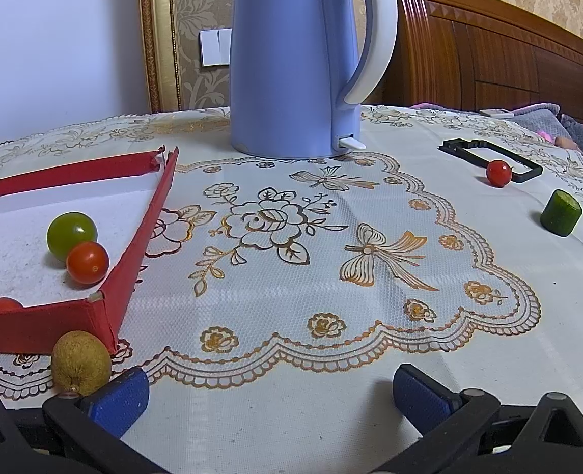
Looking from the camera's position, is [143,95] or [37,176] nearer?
[37,176]

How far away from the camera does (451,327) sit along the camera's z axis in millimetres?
178

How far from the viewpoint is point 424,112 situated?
24.23 inches

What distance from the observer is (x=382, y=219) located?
10.67 inches

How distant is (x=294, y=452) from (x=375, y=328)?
0.249ft

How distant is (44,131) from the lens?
2.630 feet

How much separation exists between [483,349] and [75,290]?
22.7cm

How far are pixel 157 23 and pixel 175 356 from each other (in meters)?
0.800

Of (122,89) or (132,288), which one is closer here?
(132,288)

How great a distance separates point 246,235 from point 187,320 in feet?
0.272

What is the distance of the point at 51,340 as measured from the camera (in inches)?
5.82

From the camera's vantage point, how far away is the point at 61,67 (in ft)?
2.465

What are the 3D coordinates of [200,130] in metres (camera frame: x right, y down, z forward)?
(-0.119, -0.145, 0.487)

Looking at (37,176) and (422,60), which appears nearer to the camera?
(37,176)

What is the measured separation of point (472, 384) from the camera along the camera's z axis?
0.147 m

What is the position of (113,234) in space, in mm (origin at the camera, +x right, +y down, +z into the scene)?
(-125, -4, 249)

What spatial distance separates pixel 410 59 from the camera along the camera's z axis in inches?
34.75
